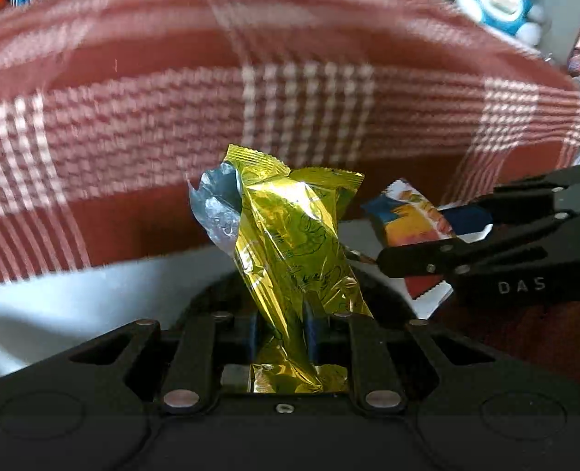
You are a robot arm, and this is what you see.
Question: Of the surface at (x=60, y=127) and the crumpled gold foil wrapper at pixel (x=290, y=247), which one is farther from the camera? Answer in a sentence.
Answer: Of the two, the crumpled gold foil wrapper at pixel (x=290, y=247) and the surface at (x=60, y=127), the farther is the surface at (x=60, y=127).

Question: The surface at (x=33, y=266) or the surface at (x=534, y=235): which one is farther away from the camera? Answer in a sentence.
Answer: Of the surface at (x=33, y=266) and the surface at (x=534, y=235), the more distant from the viewpoint is the surface at (x=33, y=266).

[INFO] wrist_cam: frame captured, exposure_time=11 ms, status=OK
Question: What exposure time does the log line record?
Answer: The log line records an exposure time of 11 ms.

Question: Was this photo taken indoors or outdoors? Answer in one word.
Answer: Indoors

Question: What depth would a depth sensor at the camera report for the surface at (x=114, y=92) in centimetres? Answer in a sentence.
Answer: The surface at (x=114, y=92) appears at a camera distance of 16.7 centimetres.

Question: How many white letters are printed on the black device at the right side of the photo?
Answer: There are three white letters on it.

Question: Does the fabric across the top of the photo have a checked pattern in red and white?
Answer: Yes, it does.

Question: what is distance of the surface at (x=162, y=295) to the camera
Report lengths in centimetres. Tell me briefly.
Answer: The camera depth at the surface at (x=162, y=295) is 37.0 centimetres.

